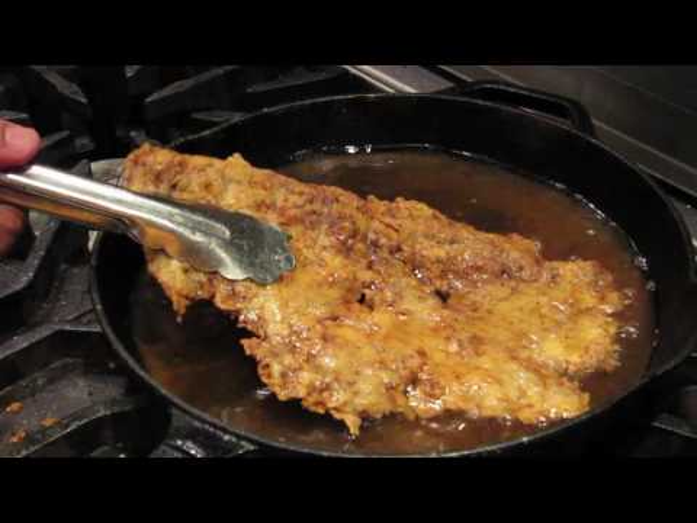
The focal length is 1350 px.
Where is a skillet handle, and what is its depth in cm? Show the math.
Position in the image: (529, 102)
Endpoints: (447, 89), (591, 118)
Apparent size = sqrt((591 - 447)^2 + (118 - 89)^2) = 147 px
True size ≈ 8.2 cm
Distance = focal length * true size / apparent size = 1350 * 8.2 / 147 = 75.3 cm
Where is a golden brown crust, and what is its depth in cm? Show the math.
Position in the image: (395, 302)
Endpoints: (125, 180), (609, 368)
Apparent size = sqrt((609 - 125)^2 + (368 - 180)^2) = 519 px
True size ≈ 24.7 cm
Distance = focal length * true size / apparent size = 1350 * 24.7 / 519 = 64.2 cm
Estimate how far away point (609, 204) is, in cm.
72.0
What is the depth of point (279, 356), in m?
0.62
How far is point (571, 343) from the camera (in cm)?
63.3
